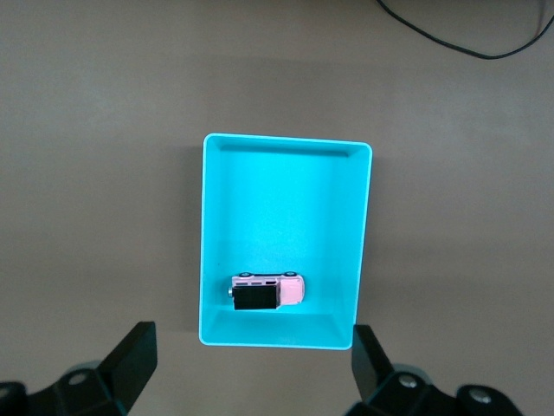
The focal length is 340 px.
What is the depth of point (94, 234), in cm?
58.7
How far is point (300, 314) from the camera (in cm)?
61.6
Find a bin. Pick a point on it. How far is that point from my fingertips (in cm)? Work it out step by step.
Where the fingertips would meet: at (257, 331), depth ~ 16.4 cm
Bin: at (360, 225), depth ~ 51.1 cm
Ahead = object depth - fingertip depth = 51.1 - 16.4 = 34.7 cm
Right of the fingertips ~ 13.5 cm
Down from the fingertips ~ -3.5 cm
Straight-line distance = sqrt(ahead**2 + right**2 + down**2) = sqrt(34.7**2 + 13.5**2 + (-3.5)**2) = 37.4 cm
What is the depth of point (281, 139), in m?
0.48
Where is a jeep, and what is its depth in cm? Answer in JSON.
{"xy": [269, 290], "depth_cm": 56.1}
